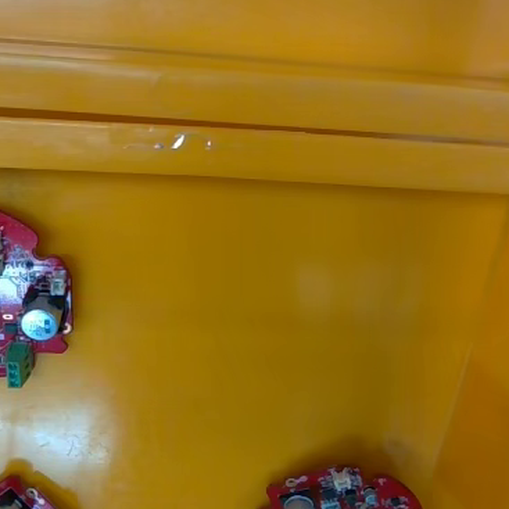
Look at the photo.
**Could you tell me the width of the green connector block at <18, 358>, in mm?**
12 mm

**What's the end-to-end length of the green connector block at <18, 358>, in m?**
0.020 m

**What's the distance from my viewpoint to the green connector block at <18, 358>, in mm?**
244 mm

